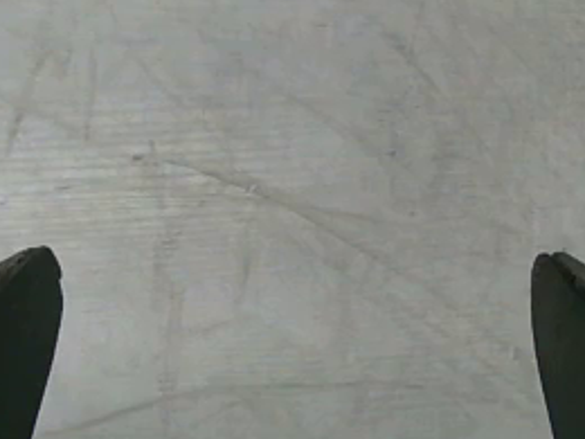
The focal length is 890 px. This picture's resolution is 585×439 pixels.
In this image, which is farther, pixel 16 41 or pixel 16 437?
pixel 16 41

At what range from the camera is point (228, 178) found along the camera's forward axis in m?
0.354

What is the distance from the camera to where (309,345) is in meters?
0.353

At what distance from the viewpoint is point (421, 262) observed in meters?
0.363

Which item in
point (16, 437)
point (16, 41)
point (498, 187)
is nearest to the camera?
point (16, 437)

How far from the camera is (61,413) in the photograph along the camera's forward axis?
337 millimetres

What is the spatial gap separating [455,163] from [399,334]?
0.075m

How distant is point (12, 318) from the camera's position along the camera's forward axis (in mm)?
128

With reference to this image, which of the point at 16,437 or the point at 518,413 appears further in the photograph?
the point at 518,413

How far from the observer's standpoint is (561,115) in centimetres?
37.9

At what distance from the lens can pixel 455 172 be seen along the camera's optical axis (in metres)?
0.369

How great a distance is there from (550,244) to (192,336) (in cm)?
15.4

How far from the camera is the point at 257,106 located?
0.358m

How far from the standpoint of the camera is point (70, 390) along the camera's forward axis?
0.338 m

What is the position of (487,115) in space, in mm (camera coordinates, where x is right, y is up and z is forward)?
(83, 44, 373)

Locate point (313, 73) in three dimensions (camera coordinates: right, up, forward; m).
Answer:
(0.009, 0.061, 0.363)

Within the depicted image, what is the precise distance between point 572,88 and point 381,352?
142 mm

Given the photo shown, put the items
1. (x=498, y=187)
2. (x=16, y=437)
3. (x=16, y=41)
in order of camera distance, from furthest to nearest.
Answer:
(x=498, y=187) > (x=16, y=41) > (x=16, y=437)

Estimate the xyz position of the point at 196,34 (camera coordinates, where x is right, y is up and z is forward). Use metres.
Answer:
(-0.038, 0.075, 0.357)

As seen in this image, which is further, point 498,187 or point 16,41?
point 498,187

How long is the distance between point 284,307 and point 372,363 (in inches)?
1.65

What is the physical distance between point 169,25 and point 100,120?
0.047 m

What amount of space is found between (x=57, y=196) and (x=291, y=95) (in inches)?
3.95
